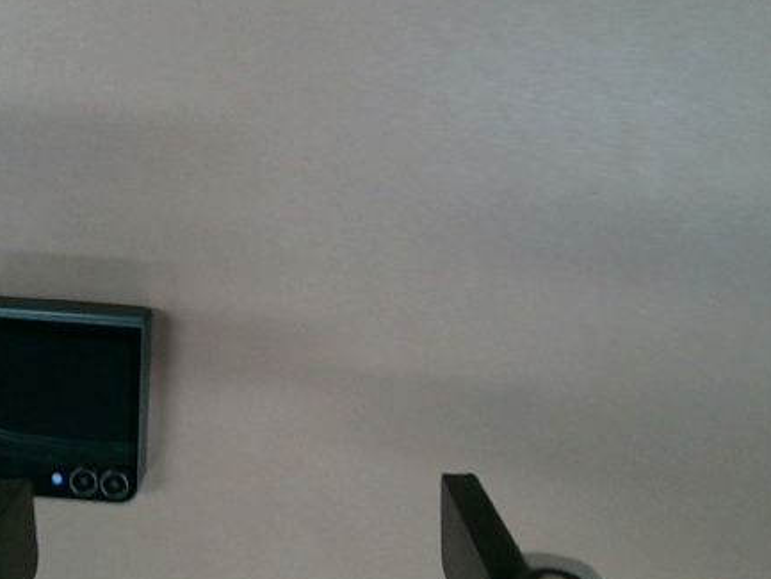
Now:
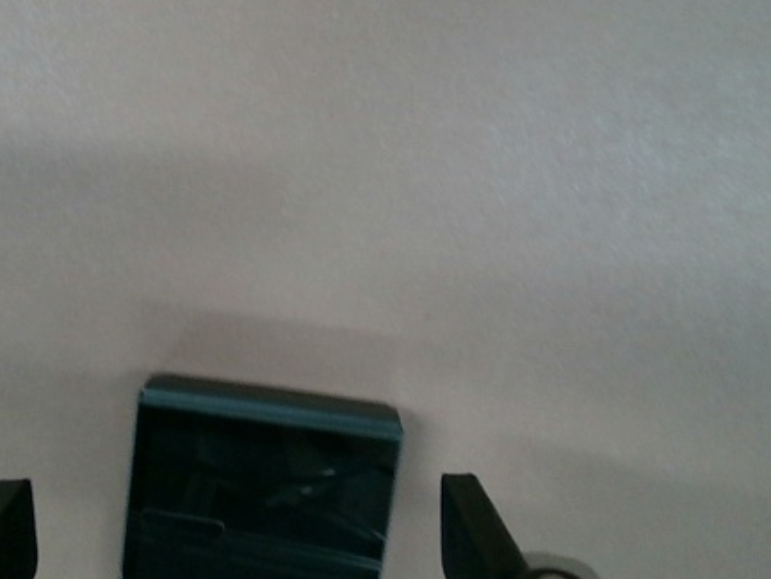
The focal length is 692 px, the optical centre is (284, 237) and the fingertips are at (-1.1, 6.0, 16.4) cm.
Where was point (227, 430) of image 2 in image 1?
[30, 329]
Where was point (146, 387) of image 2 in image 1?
out of view
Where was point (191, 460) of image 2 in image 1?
[9, 351]
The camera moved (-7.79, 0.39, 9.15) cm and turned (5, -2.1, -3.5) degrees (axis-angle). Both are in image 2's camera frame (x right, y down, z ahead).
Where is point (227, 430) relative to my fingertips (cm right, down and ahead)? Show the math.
Match in image 1: (30, 329)
Lens distortion: small
Corrected for the turn = (30, 329) rotated by (-5, 2.1, 3.5) degrees = (48, 375)
Shift in x = 48 - 227 = -179 px
Pixels from centre = 48 - 284 = -236 px
Depth = (focal length · move right - pixels from centre · move ahead) / shift = (692 · (-7.79) - (-236) · 9.15) / (-179) = (-5390.68 - (-2159.4)) / (-179) = -3231.28 / (-179) = 18.1 cm
Right of the camera = (x - centre x) · depth / focal length = (227 - 284) · 18.1 / 692 = -1.5 cm
Down from the camera = (y - centre y) · depth / focal length = (430 - 237) · 18.1 / 692 = 5.0 cm
Offset = (right, down, depth) - fingertips = (-1.5, 5.0, 18.1) - (-1.1, 6.0, 16.4) = (-0.4, -1.0, 1.7) cm
Between the fingers? no
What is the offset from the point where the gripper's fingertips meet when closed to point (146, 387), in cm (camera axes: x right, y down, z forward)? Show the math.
Match in image 1: out of view, so can't triangulate
Estimated depth ≈ 18.3 cm
Right of the camera = (x - centre x) · depth / focal length = (146 - 284) · 18.3 / 692 = -3.6 cm
Down from the camera = (y - centre y) · depth / focal length = (387 - 237) · 18.3 / 692 = 4.0 cm
Offset = (right, down, depth) - fingertips = (-3.6, 4.0, 18.3) - (-1.1, 6.0, 16.4) = (-2.5, -2.0, 1.9) cm
Between the fingers? no
